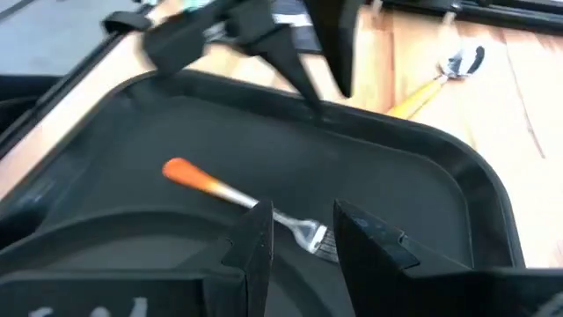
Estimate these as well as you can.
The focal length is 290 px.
Input: How much farther from the camera is the surface at (100, 193) than the surface at (230, 37) in m?
Output: Roughly 0.060 metres.
Input: How much farther from the camera is the surface at (419, 95) than the surface at (427, 157) in m?
Output: Roughly 0.053 metres.
Input: How much farther from the camera is the surface at (42, 81) than the surface at (202, 217) in m?
Output: Roughly 0.112 metres.
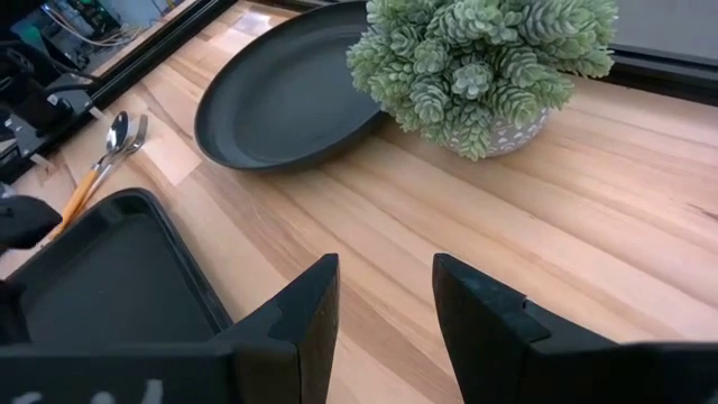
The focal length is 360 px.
Input: How much farther from the camera is the surface at (165, 194) than the surface at (374, 329) in m?
Output: Roughly 0.157 metres.
Input: How much farther from the camera is the surface at (256, 91) than the surface at (604, 292) in m?
Output: Roughly 0.227 metres.
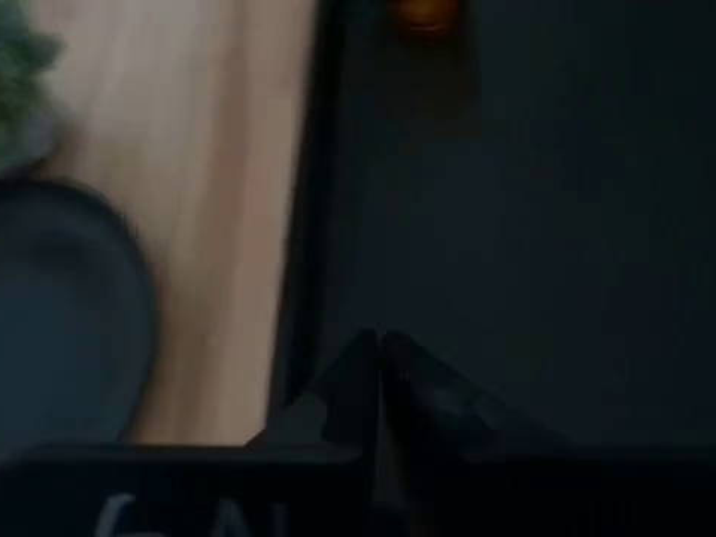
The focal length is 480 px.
Input: How much farther from the camera is the surface at (379, 276) than the surface at (412, 501) in m?
Output: Roughly 0.188 metres.
